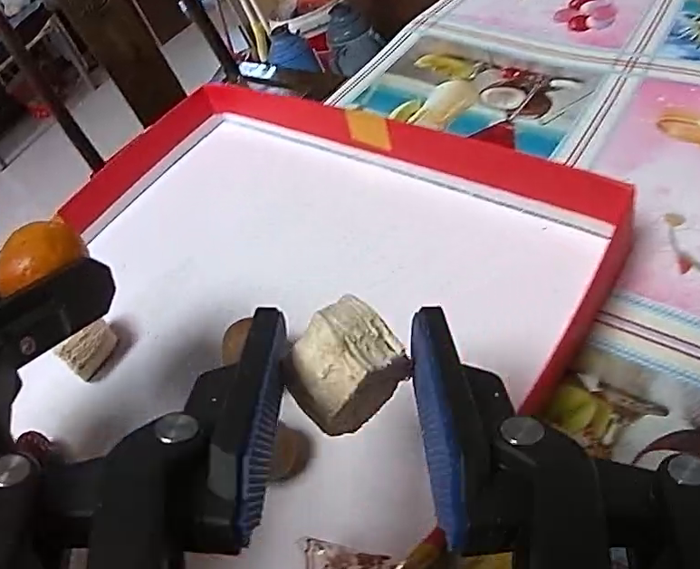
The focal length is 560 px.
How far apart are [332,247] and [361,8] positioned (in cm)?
163.0

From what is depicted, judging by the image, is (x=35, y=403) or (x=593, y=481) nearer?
(x=593, y=481)

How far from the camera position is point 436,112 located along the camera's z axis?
0.28 meters

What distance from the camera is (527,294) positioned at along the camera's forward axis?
0.19m

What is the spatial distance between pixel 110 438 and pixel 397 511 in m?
0.12

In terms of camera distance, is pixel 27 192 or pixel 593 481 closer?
pixel 593 481

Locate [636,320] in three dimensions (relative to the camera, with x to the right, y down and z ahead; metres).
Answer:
(0.094, 0.015, 0.168)

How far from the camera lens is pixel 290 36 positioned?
158.9cm

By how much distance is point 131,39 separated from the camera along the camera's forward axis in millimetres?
975

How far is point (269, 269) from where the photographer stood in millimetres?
236

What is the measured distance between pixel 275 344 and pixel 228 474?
0.122 ft

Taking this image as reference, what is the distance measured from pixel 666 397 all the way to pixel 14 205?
3038mm

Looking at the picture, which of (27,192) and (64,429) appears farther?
(27,192)

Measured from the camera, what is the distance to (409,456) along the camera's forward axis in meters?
0.17

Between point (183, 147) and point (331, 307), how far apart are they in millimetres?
241

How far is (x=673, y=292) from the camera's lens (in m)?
0.17

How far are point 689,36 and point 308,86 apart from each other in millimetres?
779

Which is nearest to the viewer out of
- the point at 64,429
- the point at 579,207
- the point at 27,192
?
the point at 579,207

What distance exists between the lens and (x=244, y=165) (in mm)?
292

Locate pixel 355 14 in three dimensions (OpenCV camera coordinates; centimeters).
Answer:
(1.8, -80.0, 152.8)

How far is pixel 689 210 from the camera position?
0.18m

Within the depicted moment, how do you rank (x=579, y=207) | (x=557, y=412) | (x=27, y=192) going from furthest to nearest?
(x=27, y=192) > (x=579, y=207) > (x=557, y=412)

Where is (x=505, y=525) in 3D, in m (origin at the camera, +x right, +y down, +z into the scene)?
(0.021, 0.034, 0.070)
